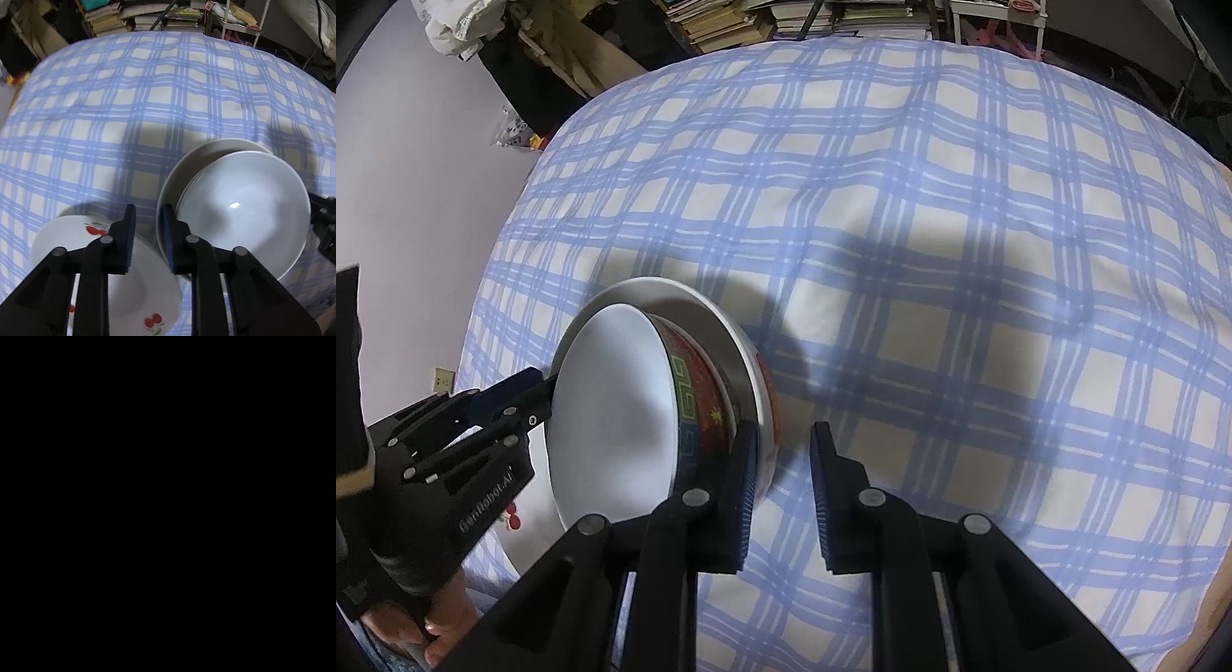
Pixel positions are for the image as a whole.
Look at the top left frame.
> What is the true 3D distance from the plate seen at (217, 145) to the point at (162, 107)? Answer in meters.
0.09 meters
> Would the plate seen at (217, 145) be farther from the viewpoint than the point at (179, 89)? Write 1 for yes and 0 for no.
0
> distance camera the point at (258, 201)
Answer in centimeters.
14 centimeters
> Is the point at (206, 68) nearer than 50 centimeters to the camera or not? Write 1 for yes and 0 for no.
1
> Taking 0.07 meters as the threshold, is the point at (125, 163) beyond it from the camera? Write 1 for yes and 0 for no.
1
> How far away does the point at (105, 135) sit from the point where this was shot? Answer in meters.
0.18 meters
